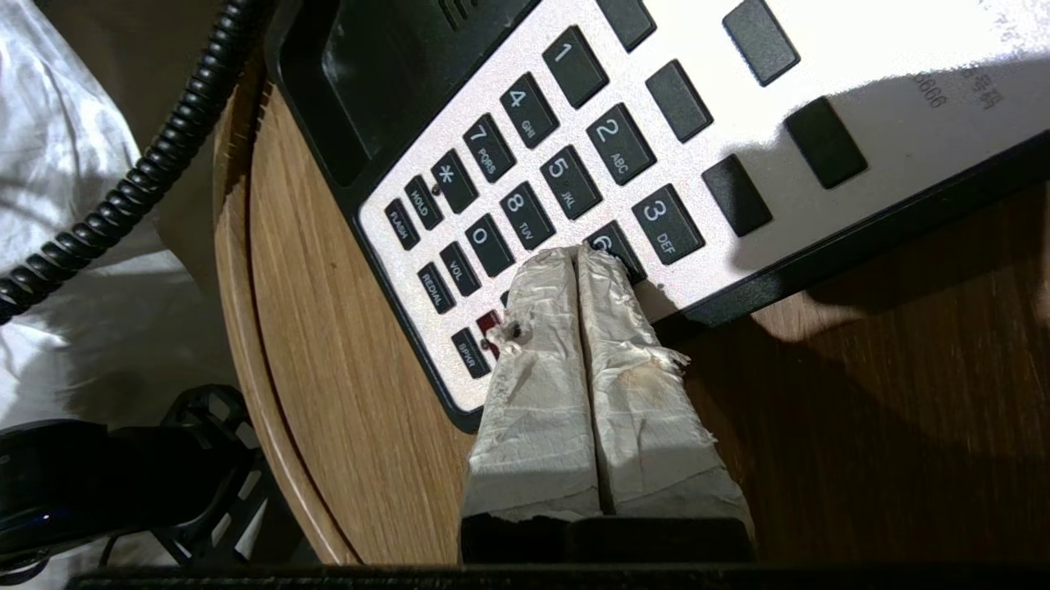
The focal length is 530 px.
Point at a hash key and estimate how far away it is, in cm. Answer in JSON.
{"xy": [668, 228], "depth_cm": 10.9}
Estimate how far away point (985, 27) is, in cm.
7.6
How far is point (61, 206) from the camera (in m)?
0.367
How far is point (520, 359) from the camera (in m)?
0.093
